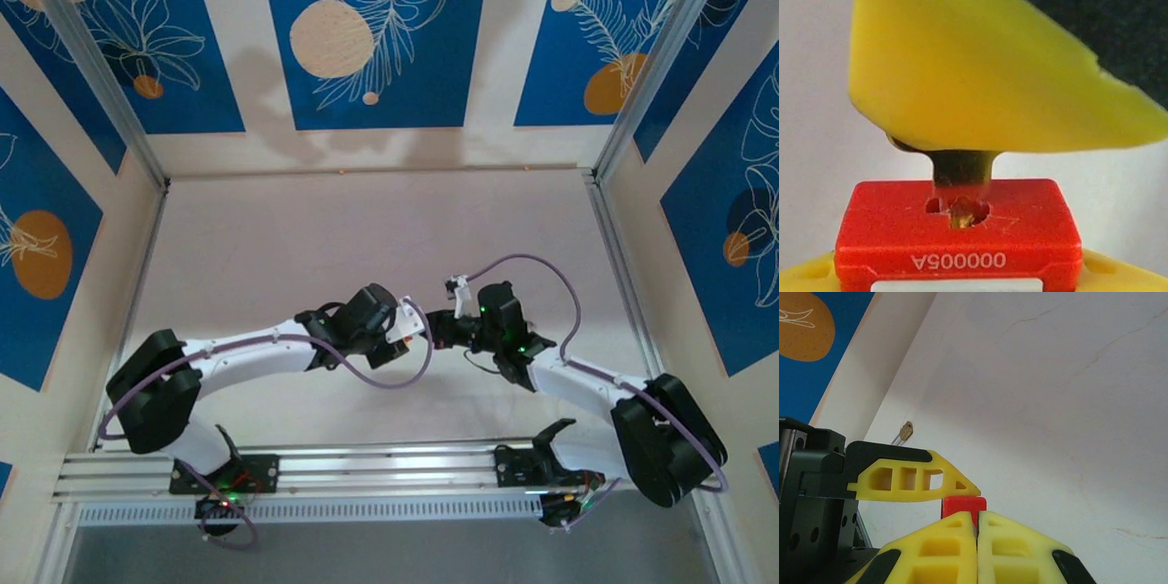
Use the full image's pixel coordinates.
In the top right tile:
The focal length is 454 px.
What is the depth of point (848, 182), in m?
0.197
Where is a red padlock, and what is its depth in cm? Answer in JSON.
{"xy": [1035, 231], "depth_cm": 7.0}
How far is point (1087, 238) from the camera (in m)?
0.173
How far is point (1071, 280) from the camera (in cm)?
6.9
